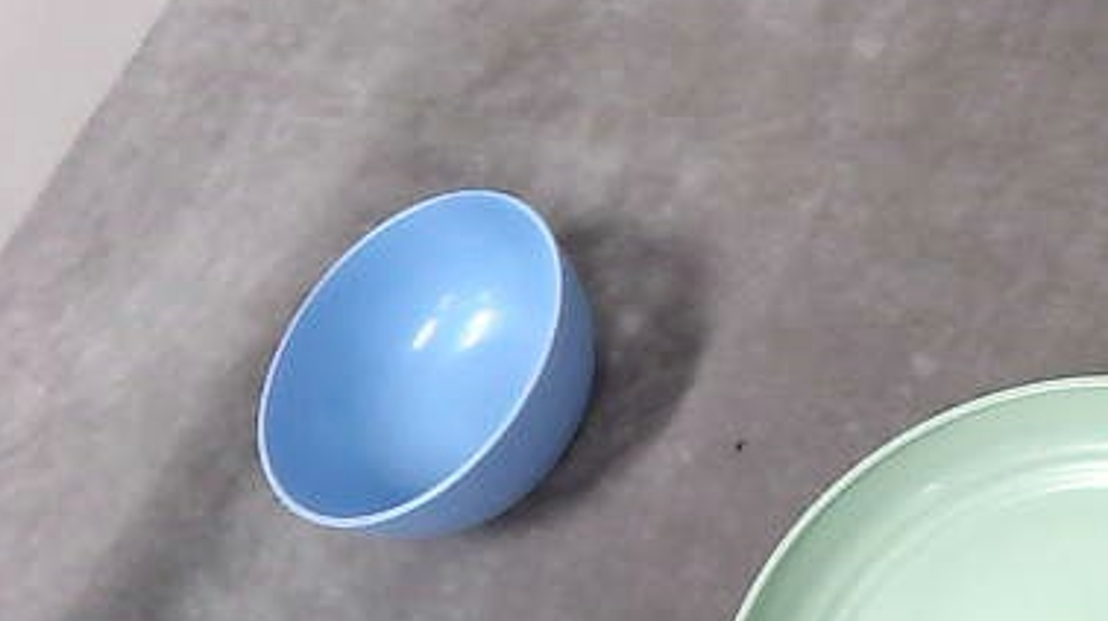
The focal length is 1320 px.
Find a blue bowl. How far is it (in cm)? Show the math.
Pixel: (429, 382)
Edge pixels: (297, 512), (558, 251)
Span in the image = √((558 − 297)² + (512 − 251)²) = 369 px
True span ≈ 13.2 cm
Depth = focal length × true span / span in the image = 1320 × 13.2 / 369 = 47.2 cm
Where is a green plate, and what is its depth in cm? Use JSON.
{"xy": [1086, 593], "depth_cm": 36.2}
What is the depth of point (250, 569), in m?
0.542
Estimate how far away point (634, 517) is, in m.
0.455
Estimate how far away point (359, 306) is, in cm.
51.8
